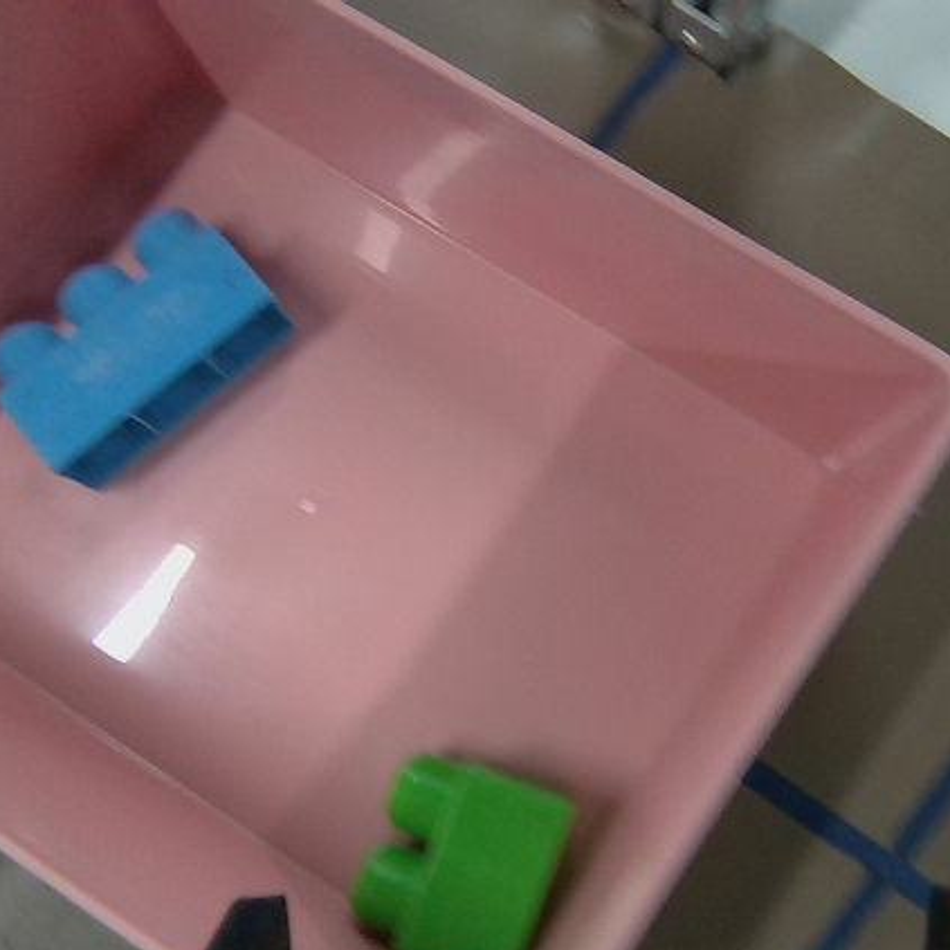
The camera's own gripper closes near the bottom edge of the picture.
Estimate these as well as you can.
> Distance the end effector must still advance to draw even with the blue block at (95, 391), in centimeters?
The blue block at (95, 391): 19.9 centimeters.
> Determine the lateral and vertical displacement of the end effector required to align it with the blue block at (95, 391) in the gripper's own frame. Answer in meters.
Shift 0.156 meters left and 0.085 meters up.
